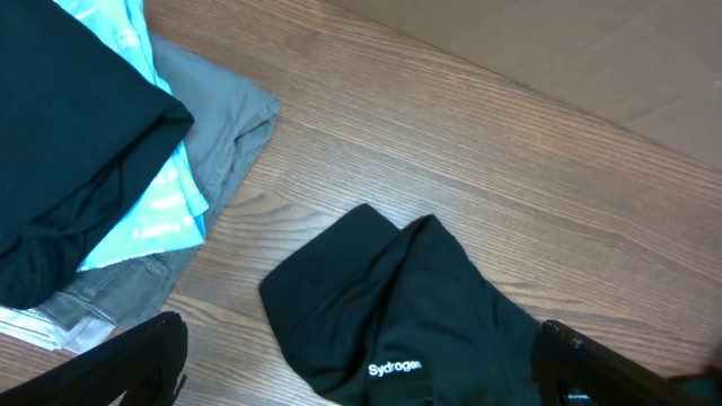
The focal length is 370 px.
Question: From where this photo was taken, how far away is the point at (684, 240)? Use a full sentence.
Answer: The range from the camera to the point at (684, 240) is 50.5 cm.

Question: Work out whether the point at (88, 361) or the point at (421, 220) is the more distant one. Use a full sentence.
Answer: Depth comparison of the point at (88, 361) and the point at (421, 220): the farther is the point at (421, 220).

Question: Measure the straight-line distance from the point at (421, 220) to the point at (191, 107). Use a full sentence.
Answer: The real-world distance between the point at (421, 220) and the point at (191, 107) is approximately 26.2 cm.

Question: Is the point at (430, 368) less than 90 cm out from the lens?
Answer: Yes

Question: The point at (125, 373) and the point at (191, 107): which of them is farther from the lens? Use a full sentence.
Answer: Out of the point at (125, 373) and the point at (191, 107), the one further from the camera is the point at (191, 107).

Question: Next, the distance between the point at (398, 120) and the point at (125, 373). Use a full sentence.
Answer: The distance separating the point at (398, 120) and the point at (125, 373) is roughly 40.7 cm.

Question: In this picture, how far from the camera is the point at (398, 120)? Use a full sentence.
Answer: The point at (398, 120) has a depth from the camera of 44.5 cm.

